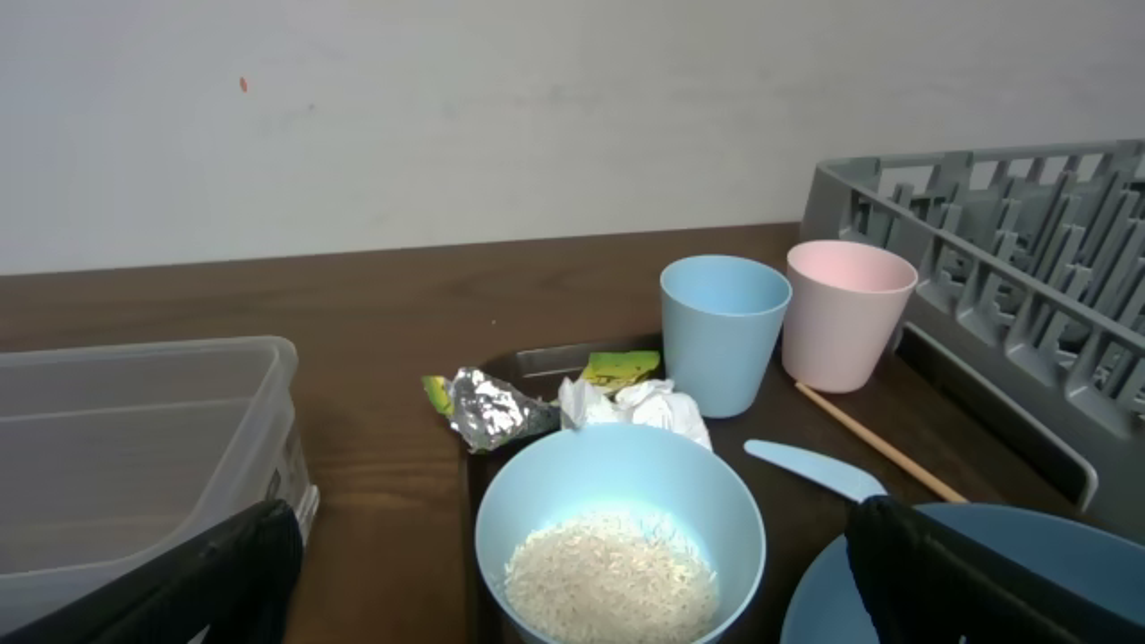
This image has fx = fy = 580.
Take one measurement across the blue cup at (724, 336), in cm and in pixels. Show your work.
True size ≈ 6.5 cm
Opposite edges: (662, 317), (772, 352)
Apparent size = √((772 - 662)² + (352 - 317)²) = 115 px
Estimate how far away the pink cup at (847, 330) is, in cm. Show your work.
True size ≈ 9.8 cm
Opposite edges: (844, 391), (853, 244)
Apparent size = √((853 - 844)² + (391 - 244)²) = 147 px
Distance from the camera = focal length · true size / apparent size = 580 · 9.8 / 147 = 38.7 cm
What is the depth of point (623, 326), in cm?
46.1
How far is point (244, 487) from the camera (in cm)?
20.7
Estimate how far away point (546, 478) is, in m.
0.28
